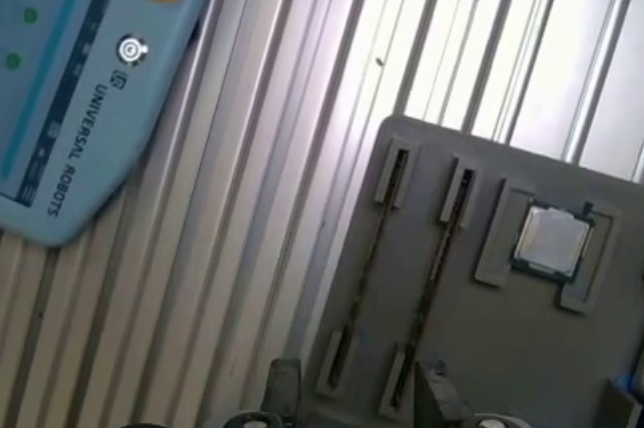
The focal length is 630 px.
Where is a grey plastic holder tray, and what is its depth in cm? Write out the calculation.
Pixel: (531, 337)
Opposite edges: (336, 274), (635, 363)
Size in the image = √((635 − 336)² + (363 − 274)²) = 312 px
Physical size ≈ 16.9 cm
Distance = focal length × physical size / size in the image = 630 × 16.9 / 312 = 34.1 cm
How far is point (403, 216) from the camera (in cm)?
34.9
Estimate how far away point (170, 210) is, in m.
0.374
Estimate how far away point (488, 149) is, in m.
0.343
